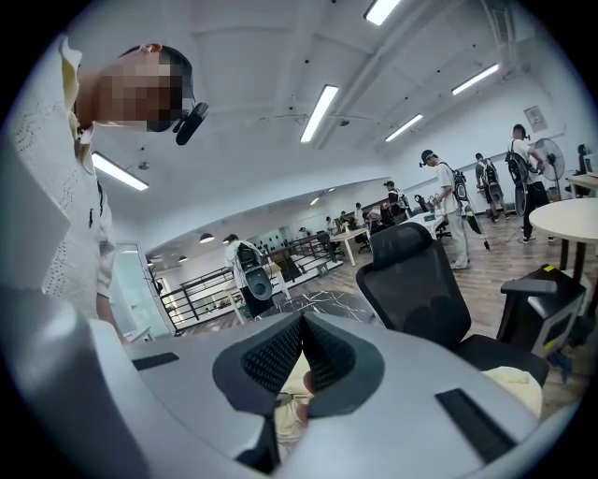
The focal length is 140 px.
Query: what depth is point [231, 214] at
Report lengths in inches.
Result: 127.6 inches
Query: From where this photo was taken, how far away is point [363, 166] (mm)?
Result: 4602 millimeters
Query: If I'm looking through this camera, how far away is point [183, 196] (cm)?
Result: 286.4 centimeters
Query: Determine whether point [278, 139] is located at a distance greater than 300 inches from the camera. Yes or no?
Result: no
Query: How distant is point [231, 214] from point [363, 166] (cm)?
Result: 486.2 centimeters
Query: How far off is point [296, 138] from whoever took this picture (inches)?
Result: 133.2 inches
